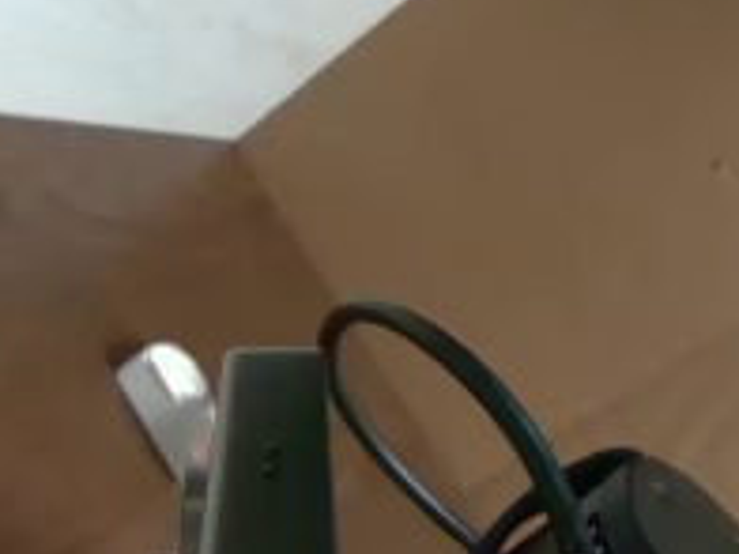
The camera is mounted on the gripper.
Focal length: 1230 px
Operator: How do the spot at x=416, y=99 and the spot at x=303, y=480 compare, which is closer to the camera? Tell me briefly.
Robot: The spot at x=303, y=480, I think.
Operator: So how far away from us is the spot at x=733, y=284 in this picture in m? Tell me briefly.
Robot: 1.075 m or so.
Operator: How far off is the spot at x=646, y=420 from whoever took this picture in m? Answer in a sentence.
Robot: The camera is 1.114 m from the spot at x=646, y=420.
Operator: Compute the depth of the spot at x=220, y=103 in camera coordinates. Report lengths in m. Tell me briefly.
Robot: Depth: 1.125 m.
